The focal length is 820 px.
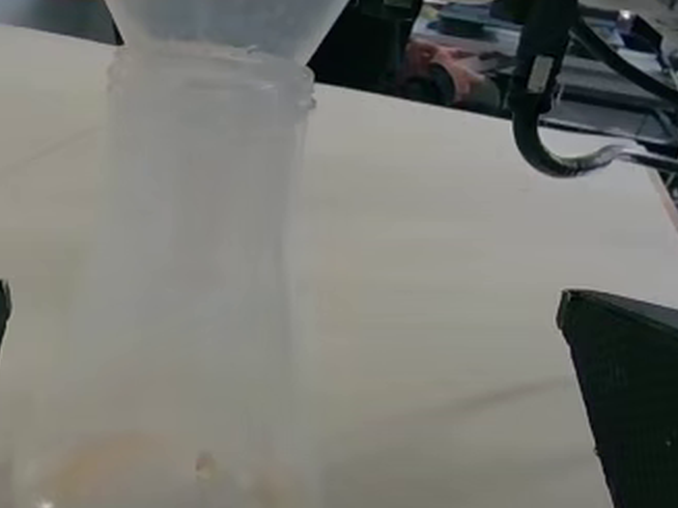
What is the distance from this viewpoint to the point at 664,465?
8.4cm

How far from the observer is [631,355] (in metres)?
0.091

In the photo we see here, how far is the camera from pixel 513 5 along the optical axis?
0.718ft

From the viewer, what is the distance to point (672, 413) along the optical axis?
0.083m

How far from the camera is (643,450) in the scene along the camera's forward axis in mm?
88

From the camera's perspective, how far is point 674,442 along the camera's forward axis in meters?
0.082
